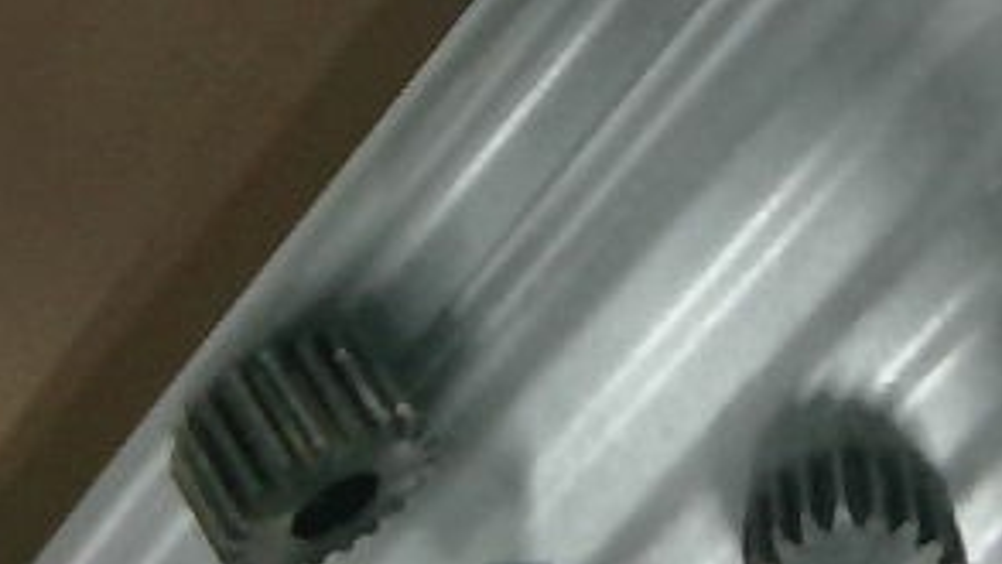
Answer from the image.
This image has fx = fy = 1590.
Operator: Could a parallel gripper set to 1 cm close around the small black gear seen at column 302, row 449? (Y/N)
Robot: N
